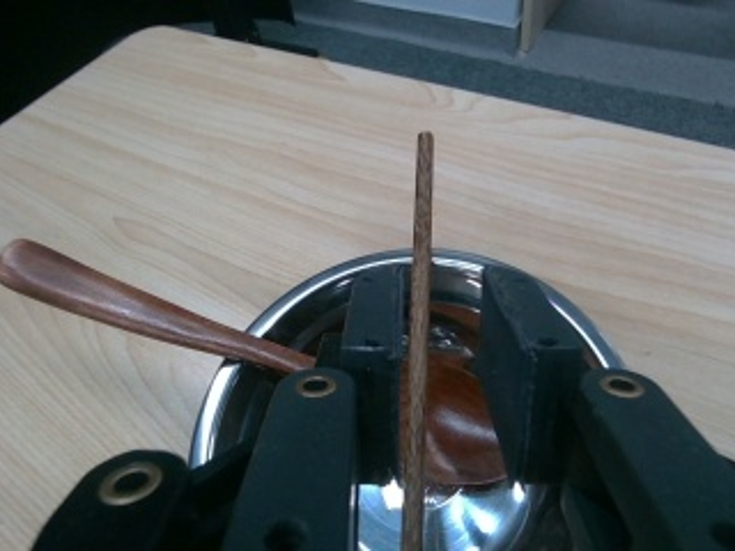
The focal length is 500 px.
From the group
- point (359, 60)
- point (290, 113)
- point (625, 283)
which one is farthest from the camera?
point (359, 60)

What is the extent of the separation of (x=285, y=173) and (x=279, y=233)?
1.87 inches

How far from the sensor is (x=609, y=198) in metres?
0.251

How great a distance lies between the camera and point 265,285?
25.2 centimetres

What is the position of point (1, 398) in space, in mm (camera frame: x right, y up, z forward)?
(-167, -56, 238)

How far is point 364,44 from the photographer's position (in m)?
1.493

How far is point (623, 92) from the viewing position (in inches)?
46.70

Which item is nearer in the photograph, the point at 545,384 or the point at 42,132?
the point at 545,384

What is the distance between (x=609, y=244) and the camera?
0.771 ft

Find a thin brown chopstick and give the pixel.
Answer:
(419, 265)

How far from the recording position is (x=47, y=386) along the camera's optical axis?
0.237 metres

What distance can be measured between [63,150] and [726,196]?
404mm

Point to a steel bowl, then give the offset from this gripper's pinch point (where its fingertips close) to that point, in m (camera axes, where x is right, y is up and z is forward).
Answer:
(223,398), offset (-0.062, -0.033, 0.053)

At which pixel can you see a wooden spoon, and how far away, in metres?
(120, 304), 0.165 metres

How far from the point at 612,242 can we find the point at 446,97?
14.8 cm

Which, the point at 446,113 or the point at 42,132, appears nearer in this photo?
the point at 446,113

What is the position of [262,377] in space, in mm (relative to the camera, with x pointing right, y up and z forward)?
(-36, -35, 174)

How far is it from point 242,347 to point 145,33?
37.8 cm

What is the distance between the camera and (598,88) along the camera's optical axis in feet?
3.980

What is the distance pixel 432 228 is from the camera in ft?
0.844
